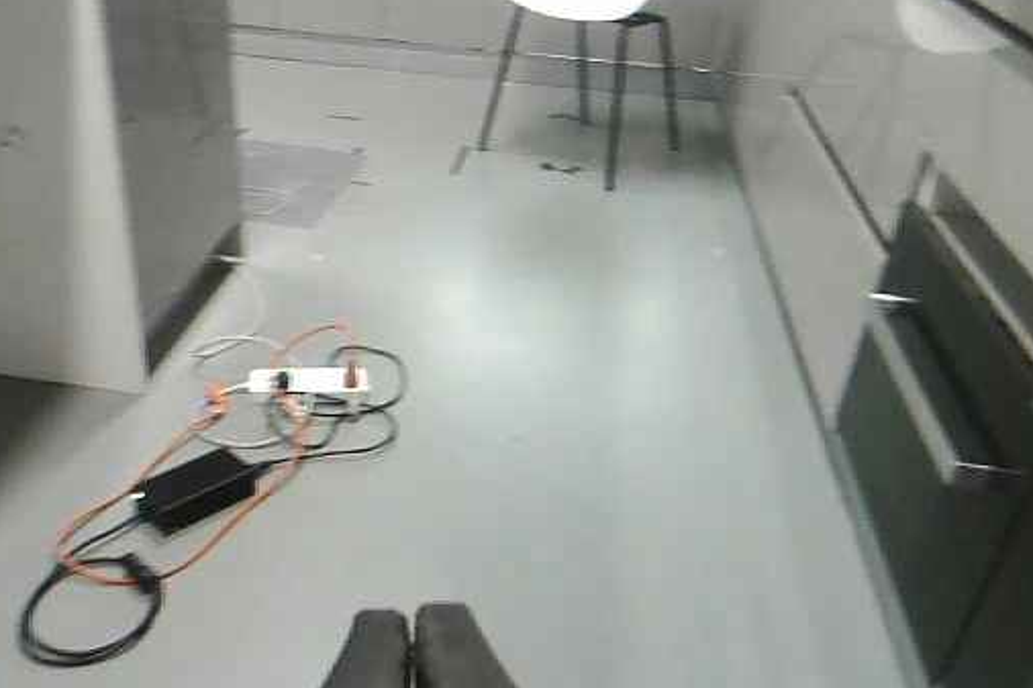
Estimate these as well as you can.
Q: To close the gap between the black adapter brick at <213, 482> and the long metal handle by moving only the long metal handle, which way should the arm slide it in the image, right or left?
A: left
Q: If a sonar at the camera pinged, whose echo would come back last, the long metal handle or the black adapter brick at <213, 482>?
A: the black adapter brick
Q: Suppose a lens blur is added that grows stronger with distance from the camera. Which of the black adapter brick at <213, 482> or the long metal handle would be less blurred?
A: the long metal handle
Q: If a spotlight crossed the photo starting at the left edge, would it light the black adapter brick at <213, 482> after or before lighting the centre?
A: before
